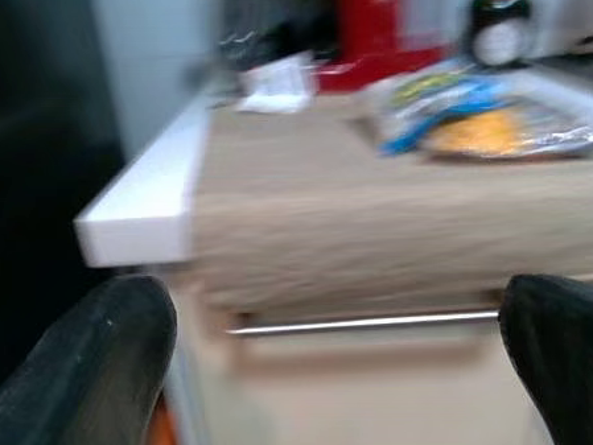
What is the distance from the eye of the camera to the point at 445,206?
353 millimetres

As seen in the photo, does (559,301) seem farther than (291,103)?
No

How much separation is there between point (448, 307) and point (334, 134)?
0.621ft

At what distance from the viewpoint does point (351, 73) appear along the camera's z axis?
64.2 cm

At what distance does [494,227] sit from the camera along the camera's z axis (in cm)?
35.4

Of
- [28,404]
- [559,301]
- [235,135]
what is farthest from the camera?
[235,135]

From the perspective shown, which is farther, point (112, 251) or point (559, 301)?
point (112, 251)

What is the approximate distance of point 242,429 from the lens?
44.7cm

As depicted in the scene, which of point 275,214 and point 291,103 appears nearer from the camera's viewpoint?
point 275,214

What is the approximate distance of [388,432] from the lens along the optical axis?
45.3 centimetres

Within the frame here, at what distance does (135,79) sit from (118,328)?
2.814 ft

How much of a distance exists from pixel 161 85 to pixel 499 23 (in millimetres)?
513

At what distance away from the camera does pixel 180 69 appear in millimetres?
859

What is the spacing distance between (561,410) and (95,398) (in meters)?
0.068

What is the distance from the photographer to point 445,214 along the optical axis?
13.90 inches

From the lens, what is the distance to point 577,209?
1.157ft

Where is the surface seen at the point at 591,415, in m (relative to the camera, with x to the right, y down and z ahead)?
(0.041, 0.027, 0.074)

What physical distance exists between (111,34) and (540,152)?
69.5cm

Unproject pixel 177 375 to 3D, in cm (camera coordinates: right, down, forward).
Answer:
(-9.3, 12.0, 41.8)

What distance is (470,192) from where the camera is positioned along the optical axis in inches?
14.17

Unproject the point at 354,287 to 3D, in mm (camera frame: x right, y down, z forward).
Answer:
(40, 45, 370)

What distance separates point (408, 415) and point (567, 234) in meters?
0.197

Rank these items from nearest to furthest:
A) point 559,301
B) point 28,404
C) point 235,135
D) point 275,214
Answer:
point 28,404, point 559,301, point 275,214, point 235,135
